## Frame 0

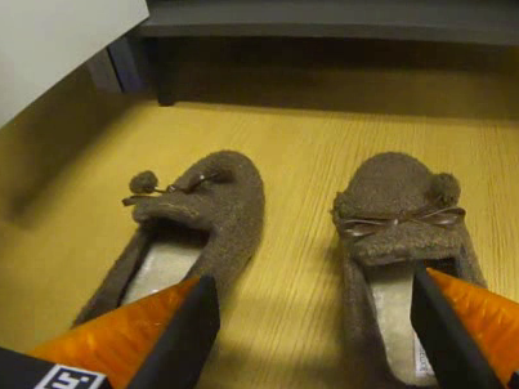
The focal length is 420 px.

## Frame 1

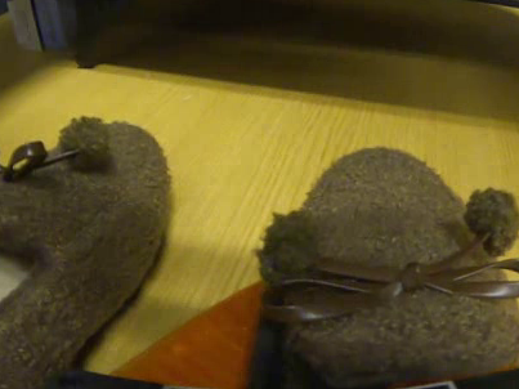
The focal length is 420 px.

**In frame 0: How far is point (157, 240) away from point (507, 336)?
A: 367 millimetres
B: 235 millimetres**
B

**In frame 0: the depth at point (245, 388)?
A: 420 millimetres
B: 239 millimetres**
B

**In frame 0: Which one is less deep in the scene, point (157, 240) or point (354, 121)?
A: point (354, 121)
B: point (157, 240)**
B

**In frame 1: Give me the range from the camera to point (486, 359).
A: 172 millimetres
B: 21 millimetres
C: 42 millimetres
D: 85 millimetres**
D

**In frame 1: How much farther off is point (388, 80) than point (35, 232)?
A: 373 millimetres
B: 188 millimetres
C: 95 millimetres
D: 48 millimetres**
B

